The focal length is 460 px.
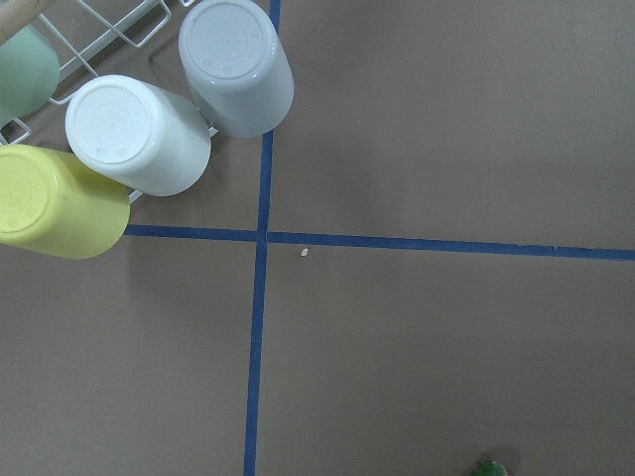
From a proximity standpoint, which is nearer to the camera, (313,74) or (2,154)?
(2,154)

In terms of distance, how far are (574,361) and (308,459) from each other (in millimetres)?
254

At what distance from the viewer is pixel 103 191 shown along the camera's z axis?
302 millimetres

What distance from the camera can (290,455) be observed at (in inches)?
15.95

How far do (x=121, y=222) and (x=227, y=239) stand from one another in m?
0.104

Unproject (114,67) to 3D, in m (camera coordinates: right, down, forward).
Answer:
(-0.184, -0.157, 0.418)

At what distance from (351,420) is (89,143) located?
305 millimetres

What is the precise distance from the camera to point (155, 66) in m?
0.418

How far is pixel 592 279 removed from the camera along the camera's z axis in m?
0.418

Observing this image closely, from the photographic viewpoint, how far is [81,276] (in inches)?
16.10

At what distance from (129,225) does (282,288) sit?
147 mm

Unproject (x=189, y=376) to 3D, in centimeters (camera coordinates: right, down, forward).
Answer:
(-11.4, 12.0, 40.7)

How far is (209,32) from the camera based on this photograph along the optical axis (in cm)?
26.4

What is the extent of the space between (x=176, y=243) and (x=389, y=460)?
0.885 feet

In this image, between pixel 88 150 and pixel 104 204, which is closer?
pixel 88 150

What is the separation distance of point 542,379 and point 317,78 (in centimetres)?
33.8

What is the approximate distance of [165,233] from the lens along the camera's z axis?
41.3 cm

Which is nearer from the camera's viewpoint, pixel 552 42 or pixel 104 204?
pixel 104 204

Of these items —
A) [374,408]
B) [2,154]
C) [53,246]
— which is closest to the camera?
[2,154]

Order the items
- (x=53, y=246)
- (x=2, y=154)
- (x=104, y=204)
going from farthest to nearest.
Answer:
(x=104, y=204) > (x=53, y=246) > (x=2, y=154)

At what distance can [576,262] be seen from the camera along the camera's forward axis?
1.372ft

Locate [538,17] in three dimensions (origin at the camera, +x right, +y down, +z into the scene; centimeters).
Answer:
(20.5, -20.9, 42.9)

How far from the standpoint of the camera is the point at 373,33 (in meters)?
0.425
